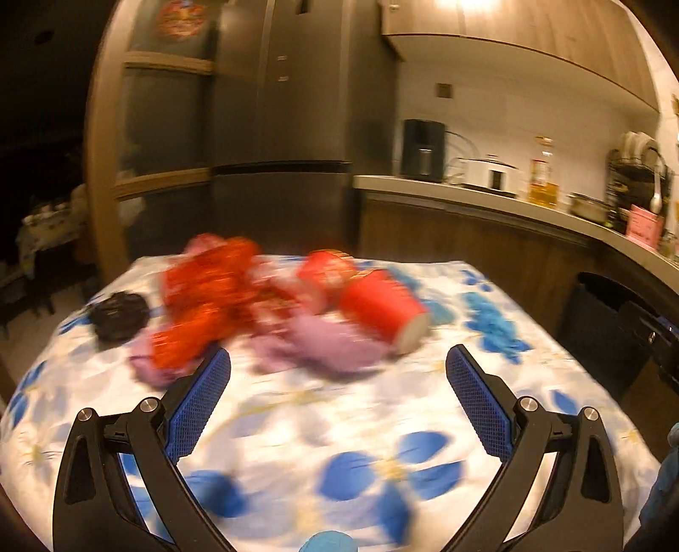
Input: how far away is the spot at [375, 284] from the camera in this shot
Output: about 10.7 inches
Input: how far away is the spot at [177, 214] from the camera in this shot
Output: about 43.3 inches
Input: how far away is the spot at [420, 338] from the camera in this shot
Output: about 10.1 inches
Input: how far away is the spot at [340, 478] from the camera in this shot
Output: about 5.3 inches
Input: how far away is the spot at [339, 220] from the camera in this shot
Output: about 35.2 inches
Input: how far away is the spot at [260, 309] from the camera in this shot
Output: about 9.6 inches
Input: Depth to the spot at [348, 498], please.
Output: about 4.8 inches
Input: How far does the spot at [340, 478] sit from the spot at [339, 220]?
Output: about 32.6 inches
